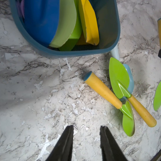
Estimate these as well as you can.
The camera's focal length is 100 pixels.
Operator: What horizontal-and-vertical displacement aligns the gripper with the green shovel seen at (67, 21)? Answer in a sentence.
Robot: Before approaching the green shovel seen at (67, 21), the arm must first move 2.7 cm left and 9.0 cm up.
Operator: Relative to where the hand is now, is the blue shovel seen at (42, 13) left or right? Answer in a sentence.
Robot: With the gripper as reference, the blue shovel seen at (42, 13) sits to the left.
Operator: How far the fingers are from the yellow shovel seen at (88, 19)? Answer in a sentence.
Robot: Distance from the claw tips to the yellow shovel seen at (88, 19) is estimated at 18.6 cm.
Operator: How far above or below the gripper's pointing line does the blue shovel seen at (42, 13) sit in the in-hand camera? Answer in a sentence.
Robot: The TCP, moving up or down in the tool frame to center on the blue shovel seen at (42, 13), needs to go 9.9 cm up.
